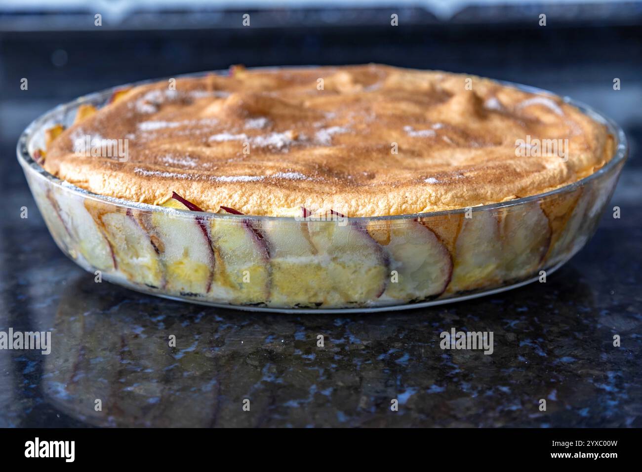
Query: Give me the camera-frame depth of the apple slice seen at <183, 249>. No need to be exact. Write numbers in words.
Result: Fifty-three centimetres.
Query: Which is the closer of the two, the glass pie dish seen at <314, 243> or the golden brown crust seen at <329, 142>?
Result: The glass pie dish.
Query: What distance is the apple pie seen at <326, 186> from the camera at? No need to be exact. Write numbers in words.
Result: Fifty-five centimetres.
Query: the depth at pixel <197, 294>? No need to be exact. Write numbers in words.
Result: Fifty-five centimetres.
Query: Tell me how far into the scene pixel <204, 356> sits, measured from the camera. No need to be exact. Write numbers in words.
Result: Fifty-three centimetres.
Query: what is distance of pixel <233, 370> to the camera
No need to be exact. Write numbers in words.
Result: Fifty-two centimetres.
